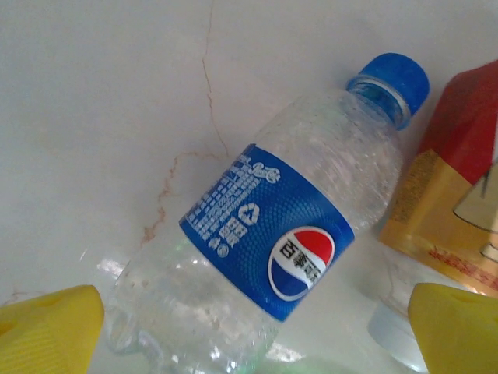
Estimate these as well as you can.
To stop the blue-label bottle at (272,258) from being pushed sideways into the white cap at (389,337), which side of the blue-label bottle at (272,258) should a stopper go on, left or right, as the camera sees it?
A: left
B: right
B: right
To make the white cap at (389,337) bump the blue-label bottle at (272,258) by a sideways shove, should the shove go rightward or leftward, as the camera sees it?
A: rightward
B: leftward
B: leftward
